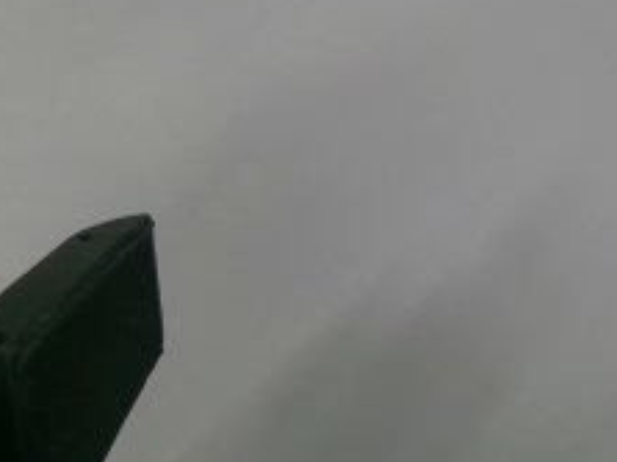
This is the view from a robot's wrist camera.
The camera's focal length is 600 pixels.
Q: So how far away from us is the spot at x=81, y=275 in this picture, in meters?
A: 0.078
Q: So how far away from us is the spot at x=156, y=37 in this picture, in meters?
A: 0.199
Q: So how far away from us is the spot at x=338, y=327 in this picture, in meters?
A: 0.142
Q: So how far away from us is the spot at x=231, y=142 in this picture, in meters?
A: 0.173
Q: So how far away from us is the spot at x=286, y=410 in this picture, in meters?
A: 0.136
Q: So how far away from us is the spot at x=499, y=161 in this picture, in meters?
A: 0.153
